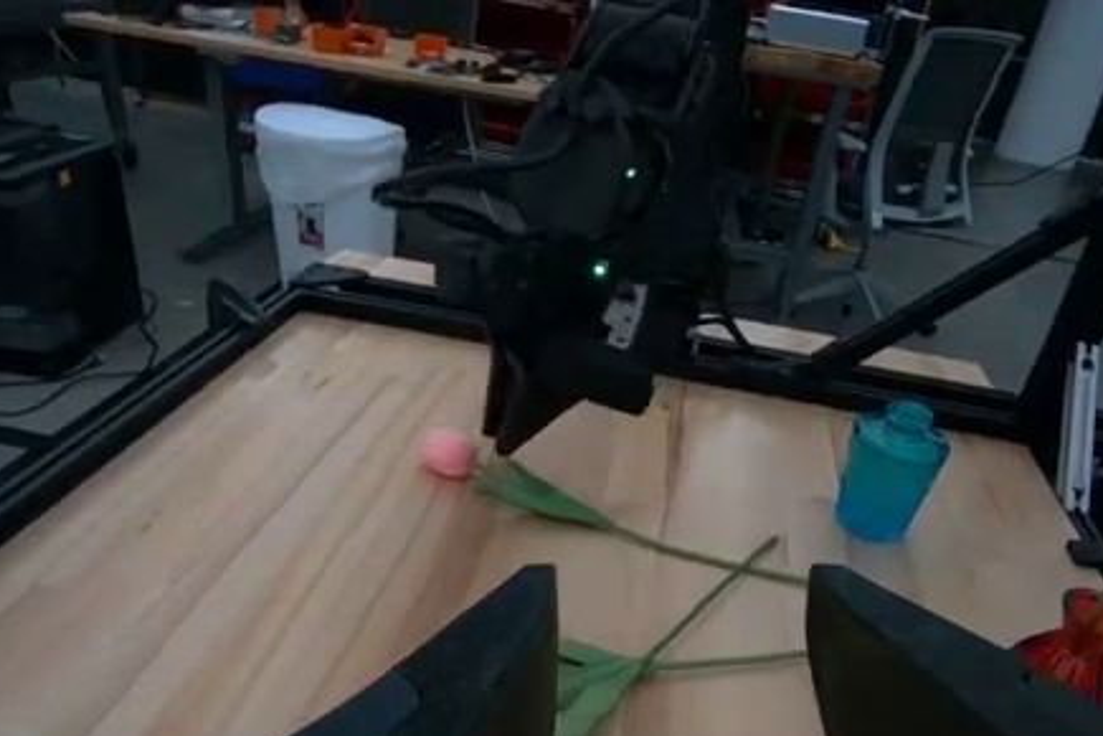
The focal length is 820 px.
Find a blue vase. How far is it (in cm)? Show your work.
Pixel: (898, 445)
Edges: (877, 542), (908, 401)
Apparent size = √((908 − 877)² + (542 − 401)²) = 144 px
Real size ≈ 10.6 cm
Depth = focal length × real size ÷ apparent size = 820 × 10.6 ÷ 144 = 60.4 cm
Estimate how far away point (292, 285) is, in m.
0.81
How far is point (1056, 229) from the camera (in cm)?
68.2
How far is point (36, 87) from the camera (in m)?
3.61
